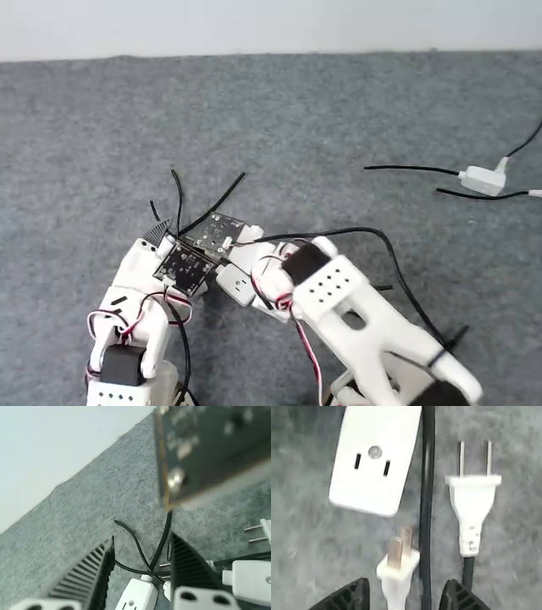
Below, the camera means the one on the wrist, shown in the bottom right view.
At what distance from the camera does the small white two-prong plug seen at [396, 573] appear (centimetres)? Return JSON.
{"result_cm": 13.9}
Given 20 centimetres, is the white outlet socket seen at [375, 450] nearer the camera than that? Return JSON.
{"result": true}
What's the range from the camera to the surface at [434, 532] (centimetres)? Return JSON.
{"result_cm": 16.3}
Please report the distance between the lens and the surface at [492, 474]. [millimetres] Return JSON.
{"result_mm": 160}
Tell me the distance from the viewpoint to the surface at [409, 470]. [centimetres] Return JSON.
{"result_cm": 15.6}
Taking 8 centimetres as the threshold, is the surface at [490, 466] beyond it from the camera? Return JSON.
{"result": true}
